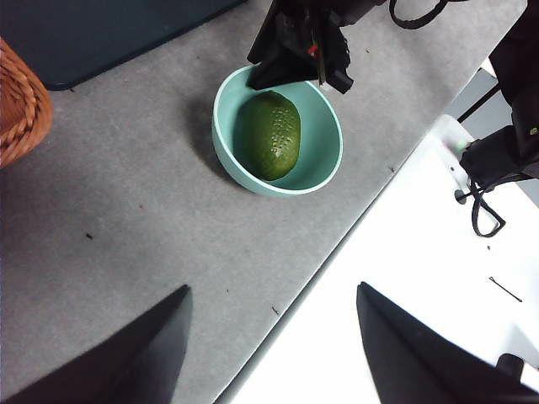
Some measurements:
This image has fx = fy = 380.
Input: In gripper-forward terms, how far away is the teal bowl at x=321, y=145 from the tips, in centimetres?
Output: 25.3 cm.
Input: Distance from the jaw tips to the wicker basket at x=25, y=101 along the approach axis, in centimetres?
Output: 13.7 cm.
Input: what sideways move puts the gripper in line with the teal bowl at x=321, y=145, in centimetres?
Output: Right by 4.2 cm.
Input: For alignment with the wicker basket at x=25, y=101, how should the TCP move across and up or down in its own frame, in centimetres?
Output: Left by 15.4 cm, up by 4.7 cm.
